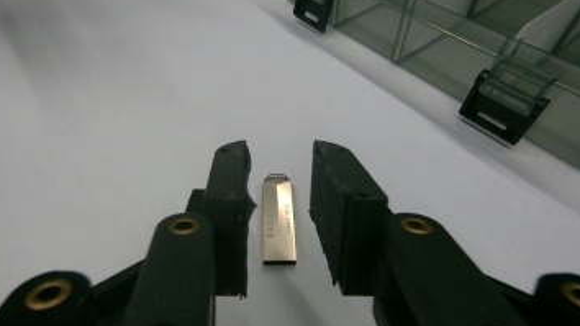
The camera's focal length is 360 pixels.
width across the small silver USB stick at 279,218 (mm): 11
